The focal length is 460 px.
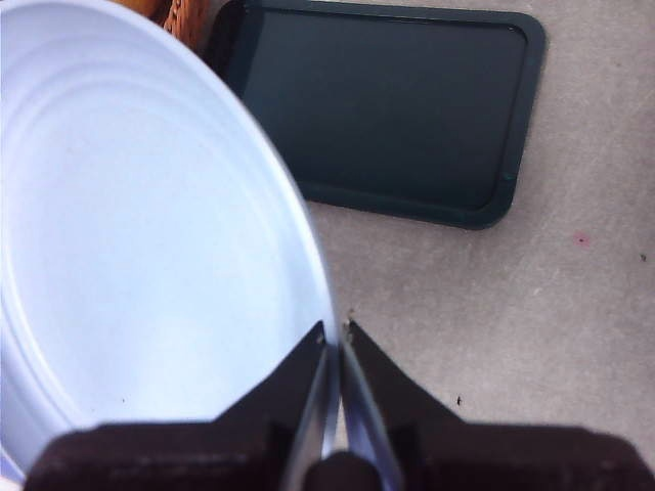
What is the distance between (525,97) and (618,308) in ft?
0.51

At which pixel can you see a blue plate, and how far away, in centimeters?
(133, 235), 17.5 centimeters

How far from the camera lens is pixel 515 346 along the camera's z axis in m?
0.31

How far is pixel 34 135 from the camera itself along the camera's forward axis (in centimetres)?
17.2

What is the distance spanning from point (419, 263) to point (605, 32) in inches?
8.43

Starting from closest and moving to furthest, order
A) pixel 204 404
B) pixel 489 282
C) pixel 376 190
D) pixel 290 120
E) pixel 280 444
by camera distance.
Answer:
pixel 280 444
pixel 204 404
pixel 489 282
pixel 376 190
pixel 290 120

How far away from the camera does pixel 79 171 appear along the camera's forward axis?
17.3cm

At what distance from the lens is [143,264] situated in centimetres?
17.7

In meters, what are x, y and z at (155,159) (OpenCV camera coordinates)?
(-0.063, -0.029, 0.160)

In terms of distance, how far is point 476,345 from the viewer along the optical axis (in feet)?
1.02

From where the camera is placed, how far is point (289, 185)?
0.387 ft

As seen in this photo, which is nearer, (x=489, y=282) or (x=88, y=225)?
(x=88, y=225)

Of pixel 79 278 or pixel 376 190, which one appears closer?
pixel 79 278

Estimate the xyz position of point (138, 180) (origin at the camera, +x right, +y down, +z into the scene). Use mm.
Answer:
(-71, -23, 166)

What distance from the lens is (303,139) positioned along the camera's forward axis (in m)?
0.36

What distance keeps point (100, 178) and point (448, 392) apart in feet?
0.81

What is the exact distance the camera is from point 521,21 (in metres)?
0.34

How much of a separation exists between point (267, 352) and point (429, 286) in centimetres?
18.7
